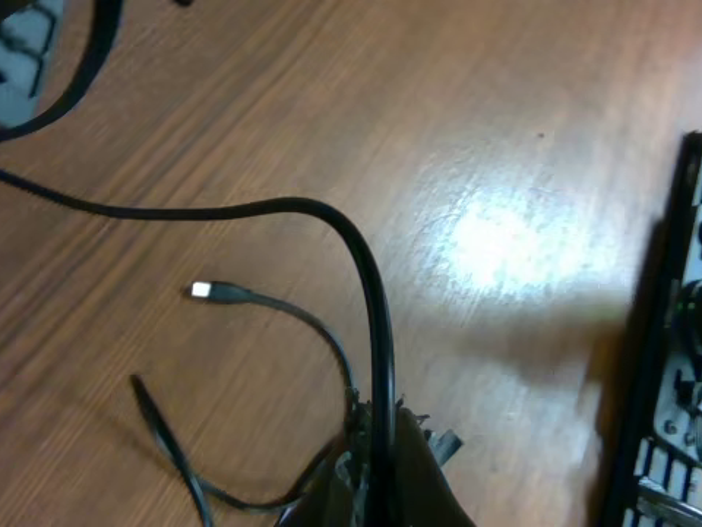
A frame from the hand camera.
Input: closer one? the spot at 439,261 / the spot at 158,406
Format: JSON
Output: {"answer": "spot at 158,406"}
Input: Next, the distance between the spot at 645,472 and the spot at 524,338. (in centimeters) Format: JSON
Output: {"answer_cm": 12.0}
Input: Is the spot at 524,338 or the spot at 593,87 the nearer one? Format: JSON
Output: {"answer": "spot at 524,338"}
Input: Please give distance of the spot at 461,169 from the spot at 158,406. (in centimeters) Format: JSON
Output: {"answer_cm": 23.2}
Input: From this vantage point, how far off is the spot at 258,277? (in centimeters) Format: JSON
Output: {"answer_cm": 25.9}
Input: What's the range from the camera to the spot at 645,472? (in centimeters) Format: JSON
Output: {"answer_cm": 29.9}
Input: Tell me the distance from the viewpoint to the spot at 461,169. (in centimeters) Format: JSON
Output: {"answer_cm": 32.3}
